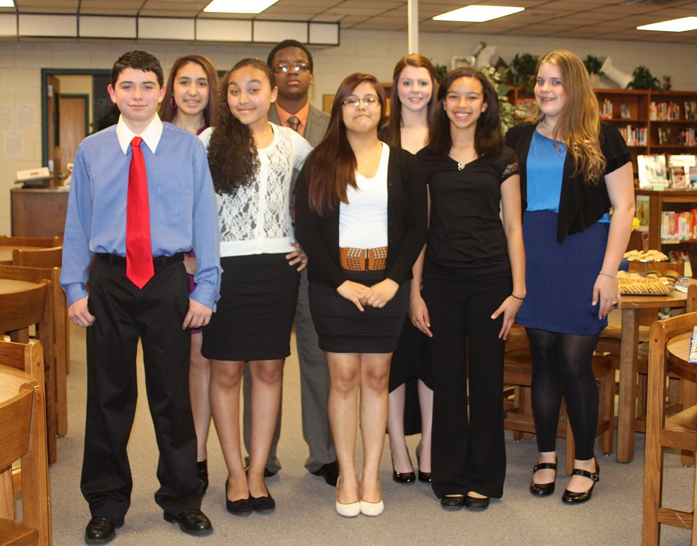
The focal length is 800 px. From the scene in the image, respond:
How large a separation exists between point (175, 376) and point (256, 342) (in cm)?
31

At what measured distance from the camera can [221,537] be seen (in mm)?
2777

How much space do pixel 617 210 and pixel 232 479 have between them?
1.74 metres

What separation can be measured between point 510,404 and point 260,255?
1.85 m

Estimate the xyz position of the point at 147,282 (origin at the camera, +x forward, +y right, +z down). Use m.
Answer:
(2.60, -0.65, 0.03)

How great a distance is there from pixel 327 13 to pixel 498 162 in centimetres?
694

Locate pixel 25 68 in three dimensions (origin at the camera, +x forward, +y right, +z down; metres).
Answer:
(9.61, -3.87, -2.45)

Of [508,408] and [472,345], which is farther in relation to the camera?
[508,408]

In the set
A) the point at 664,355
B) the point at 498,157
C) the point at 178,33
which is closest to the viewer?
the point at 664,355

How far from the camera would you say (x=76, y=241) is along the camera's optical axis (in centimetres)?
268

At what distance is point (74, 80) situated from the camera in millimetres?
14477

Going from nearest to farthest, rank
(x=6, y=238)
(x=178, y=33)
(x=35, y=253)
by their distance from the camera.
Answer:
(x=35, y=253) < (x=6, y=238) < (x=178, y=33)

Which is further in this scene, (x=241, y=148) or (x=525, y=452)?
(x=525, y=452)

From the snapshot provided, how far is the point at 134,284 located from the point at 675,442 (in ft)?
5.79

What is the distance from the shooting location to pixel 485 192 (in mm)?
2869

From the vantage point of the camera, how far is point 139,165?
2.58m

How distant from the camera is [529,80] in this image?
33.9ft

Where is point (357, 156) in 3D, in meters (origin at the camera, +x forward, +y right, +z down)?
(2.87, 0.03, -0.42)

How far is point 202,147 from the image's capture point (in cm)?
269

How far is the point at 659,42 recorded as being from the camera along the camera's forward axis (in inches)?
460

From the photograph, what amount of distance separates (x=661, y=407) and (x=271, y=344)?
1305mm

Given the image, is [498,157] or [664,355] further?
[498,157]

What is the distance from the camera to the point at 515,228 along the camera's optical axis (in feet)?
9.61
